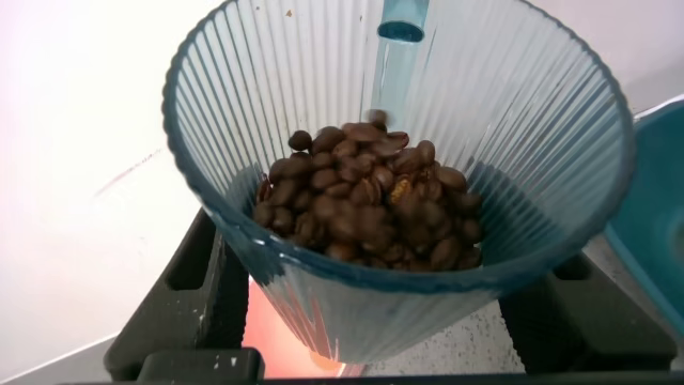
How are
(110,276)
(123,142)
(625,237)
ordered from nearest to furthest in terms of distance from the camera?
1. (625,237)
2. (123,142)
3. (110,276)

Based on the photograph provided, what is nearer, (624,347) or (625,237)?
(624,347)

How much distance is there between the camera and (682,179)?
230 mm

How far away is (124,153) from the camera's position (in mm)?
311

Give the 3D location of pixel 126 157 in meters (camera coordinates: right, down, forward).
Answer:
(-0.191, -0.031, 0.314)

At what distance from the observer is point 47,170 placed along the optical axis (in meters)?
0.321

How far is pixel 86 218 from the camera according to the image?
14.22 inches

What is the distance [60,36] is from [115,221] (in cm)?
18.8

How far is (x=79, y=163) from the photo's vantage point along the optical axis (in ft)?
1.039

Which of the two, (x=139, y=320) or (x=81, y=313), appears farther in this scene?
(x=81, y=313)

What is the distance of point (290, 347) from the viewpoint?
0.341 m

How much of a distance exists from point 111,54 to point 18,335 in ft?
1.717

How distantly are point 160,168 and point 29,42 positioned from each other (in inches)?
5.06

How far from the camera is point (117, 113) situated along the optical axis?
0.943 ft

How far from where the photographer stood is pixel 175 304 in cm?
7.2

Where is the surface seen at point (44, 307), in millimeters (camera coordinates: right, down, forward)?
(-403, 161, 473)

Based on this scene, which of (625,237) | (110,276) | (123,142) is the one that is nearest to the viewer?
(625,237)

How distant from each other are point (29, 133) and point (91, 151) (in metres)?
0.049

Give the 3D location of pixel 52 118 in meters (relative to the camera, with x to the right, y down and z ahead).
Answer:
(-0.239, -0.062, 0.289)

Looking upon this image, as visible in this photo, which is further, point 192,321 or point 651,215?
point 651,215

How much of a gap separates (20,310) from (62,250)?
0.180 metres

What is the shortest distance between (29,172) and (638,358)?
433mm

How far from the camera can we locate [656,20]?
238mm
